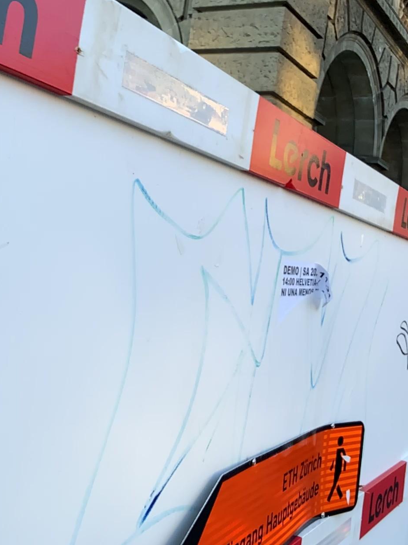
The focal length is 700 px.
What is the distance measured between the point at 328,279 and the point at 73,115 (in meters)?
1.00

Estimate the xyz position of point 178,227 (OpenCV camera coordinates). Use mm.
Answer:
(-44, -77, 1183)

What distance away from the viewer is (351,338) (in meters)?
1.99

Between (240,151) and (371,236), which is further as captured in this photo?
(371,236)

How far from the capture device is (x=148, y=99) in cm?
104

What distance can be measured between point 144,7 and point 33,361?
535 millimetres

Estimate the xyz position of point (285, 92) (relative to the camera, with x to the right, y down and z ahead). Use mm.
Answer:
(174, -383, 1463)

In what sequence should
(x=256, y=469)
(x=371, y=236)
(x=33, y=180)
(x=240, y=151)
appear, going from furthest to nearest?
(x=371, y=236)
(x=256, y=469)
(x=240, y=151)
(x=33, y=180)

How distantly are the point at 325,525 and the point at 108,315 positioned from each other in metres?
1.21

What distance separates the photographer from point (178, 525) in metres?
1.28

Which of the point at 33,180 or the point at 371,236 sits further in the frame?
the point at 371,236

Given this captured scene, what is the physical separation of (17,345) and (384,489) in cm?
169

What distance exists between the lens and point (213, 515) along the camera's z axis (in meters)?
1.37

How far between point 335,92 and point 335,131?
0.32ft

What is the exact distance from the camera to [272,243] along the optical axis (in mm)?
1501

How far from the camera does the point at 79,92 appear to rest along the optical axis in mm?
904

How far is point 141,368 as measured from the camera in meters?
1.14

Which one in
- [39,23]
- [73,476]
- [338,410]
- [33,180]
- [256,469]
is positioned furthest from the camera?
[338,410]

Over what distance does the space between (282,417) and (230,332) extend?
13.9 inches

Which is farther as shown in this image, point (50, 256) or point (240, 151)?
point (240, 151)

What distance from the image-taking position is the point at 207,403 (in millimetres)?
1337

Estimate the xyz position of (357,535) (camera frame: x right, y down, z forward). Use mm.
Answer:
(481, 815, 2234)

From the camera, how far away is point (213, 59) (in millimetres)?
1199
